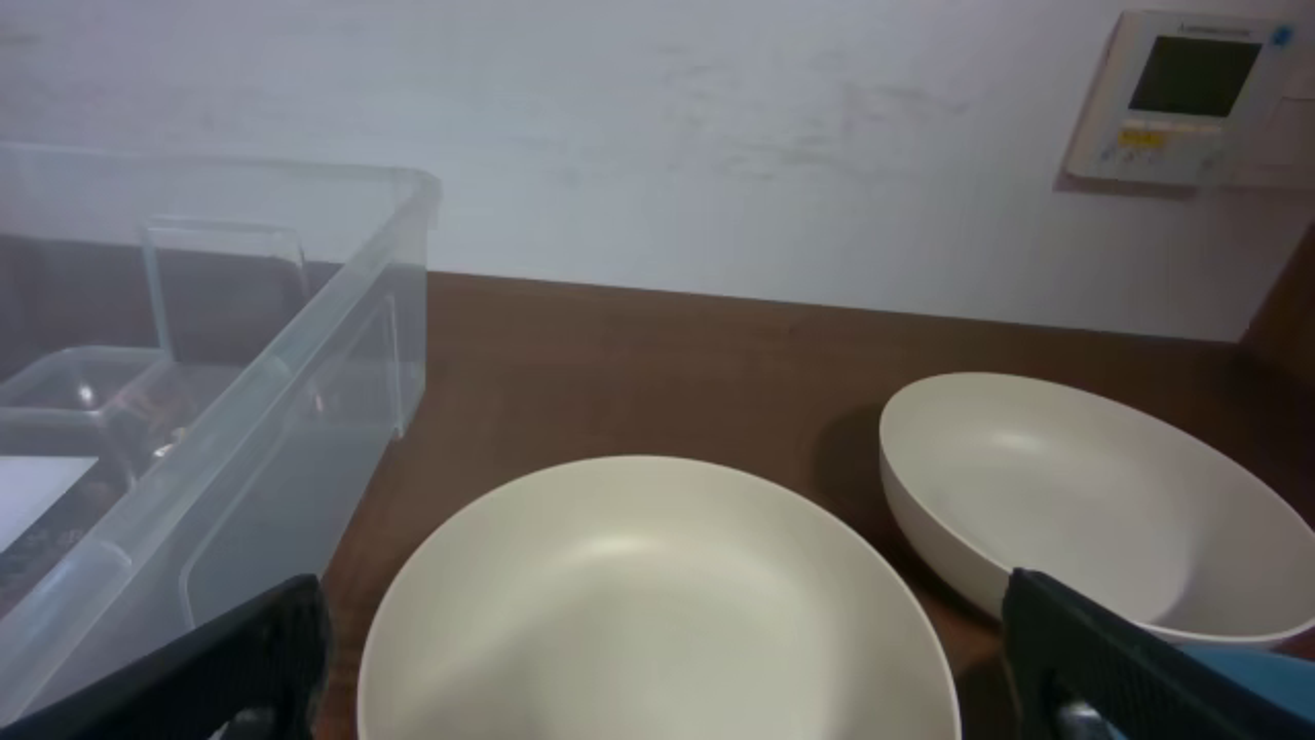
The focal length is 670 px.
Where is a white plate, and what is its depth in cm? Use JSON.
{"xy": [642, 599], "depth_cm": 31.0}
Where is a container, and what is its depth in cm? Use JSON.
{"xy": [212, 278], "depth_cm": 43.0}
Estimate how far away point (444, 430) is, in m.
0.416
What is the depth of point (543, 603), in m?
0.300
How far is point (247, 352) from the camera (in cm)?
45.3
